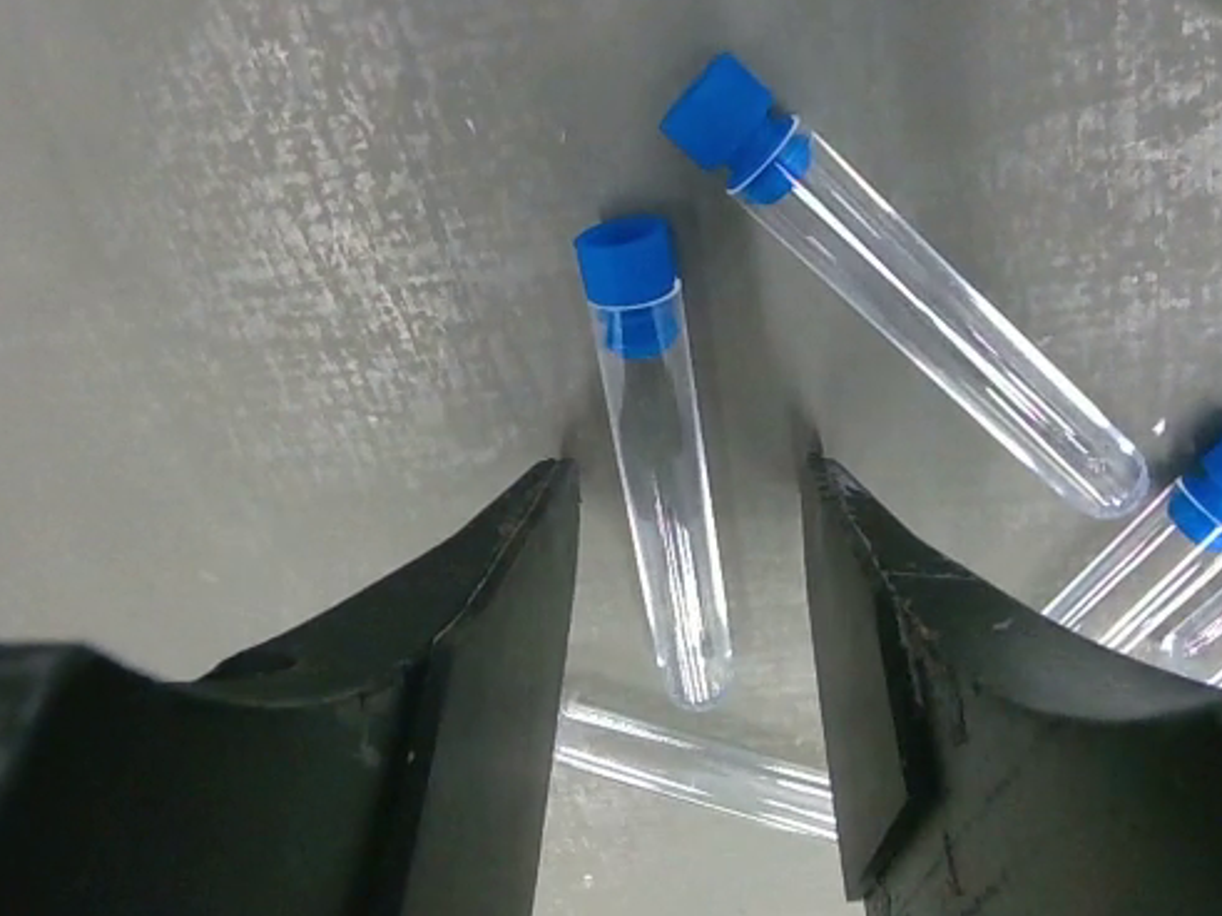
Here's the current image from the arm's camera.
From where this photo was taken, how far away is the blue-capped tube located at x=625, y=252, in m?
About 0.127 metres from the camera.
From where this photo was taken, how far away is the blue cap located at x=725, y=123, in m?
About 0.118 metres from the camera.
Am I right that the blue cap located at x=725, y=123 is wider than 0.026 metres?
No.
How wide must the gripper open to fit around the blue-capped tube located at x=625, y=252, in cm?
The blue-capped tube located at x=625, y=252: about 1.3 centimetres.
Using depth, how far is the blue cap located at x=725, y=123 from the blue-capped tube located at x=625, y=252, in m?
That's roughly 0.021 metres.
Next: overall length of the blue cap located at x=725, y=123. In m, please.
0.017 metres end to end.
